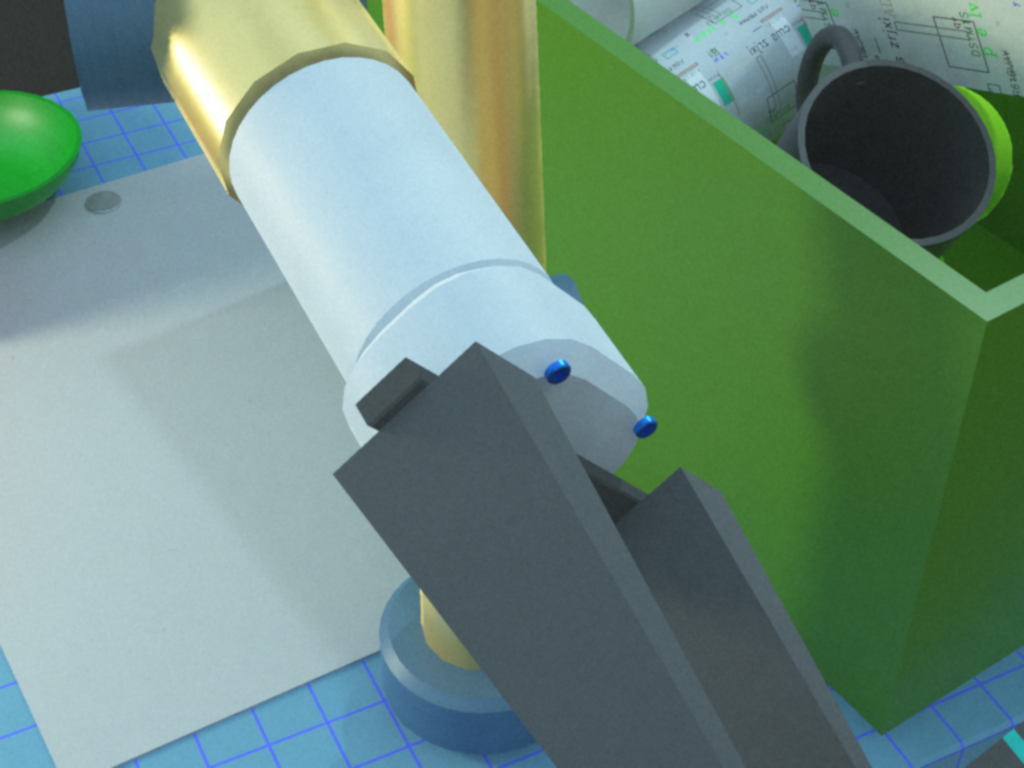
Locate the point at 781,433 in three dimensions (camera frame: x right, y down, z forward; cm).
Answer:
(10.7, 2.0, 66.9)

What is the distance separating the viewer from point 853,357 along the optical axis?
611mm

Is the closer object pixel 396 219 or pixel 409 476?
pixel 409 476

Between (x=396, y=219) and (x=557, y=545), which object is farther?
(x=396, y=219)

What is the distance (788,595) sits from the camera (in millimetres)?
711

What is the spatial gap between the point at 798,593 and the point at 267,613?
0.750ft

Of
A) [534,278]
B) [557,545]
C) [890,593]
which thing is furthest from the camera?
[890,593]

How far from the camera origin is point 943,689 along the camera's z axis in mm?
702

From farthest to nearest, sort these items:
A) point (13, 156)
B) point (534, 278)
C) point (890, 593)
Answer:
1. point (13, 156)
2. point (890, 593)
3. point (534, 278)

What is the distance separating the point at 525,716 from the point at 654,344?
474 millimetres

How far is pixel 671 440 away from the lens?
0.74 metres

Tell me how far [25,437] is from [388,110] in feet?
1.69

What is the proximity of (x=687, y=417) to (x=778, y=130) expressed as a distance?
0.17 meters

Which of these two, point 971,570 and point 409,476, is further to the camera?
point 971,570

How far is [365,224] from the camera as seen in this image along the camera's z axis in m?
0.33

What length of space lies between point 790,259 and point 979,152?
0.489 feet

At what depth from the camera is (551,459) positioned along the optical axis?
0.886ft

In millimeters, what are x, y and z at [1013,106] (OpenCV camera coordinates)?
(265, -147, 894)

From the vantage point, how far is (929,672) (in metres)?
0.68

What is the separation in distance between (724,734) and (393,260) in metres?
0.12

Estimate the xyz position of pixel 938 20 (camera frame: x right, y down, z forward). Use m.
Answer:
(0.182, -0.155, 0.722)

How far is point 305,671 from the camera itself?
71.4 centimetres

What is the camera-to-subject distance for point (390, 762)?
68.2 centimetres
